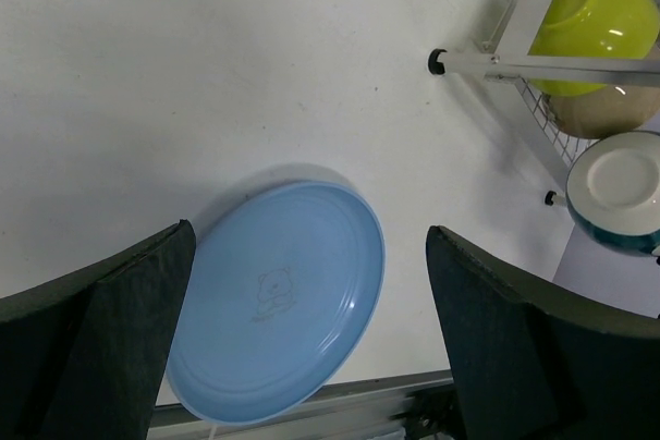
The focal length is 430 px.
To place the plate at (286,279) at the lime-green bowl at (601,15), the robot would have to move it horizontally to the right in the image.
The answer for where the plate at (286,279) is vertically in the image relative to the lime-green bowl at (601,15) is down.
